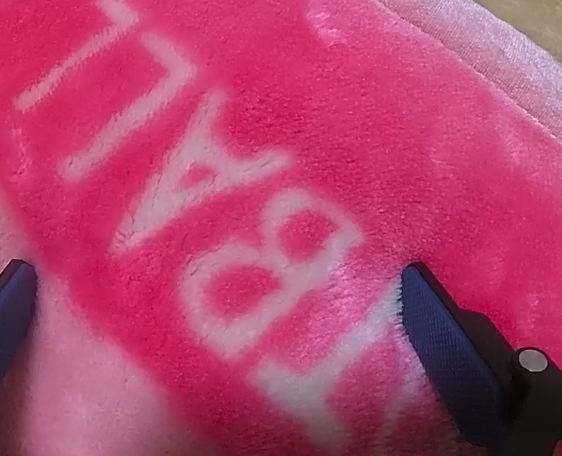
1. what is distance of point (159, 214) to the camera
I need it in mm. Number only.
99
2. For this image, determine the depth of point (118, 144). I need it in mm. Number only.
104
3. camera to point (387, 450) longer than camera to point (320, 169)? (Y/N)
N.
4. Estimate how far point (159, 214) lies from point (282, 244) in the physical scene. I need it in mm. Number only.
29
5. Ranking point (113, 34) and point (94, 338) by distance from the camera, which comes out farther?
point (113, 34)
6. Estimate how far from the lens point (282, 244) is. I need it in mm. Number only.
100
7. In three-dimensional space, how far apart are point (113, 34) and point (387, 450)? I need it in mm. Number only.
136
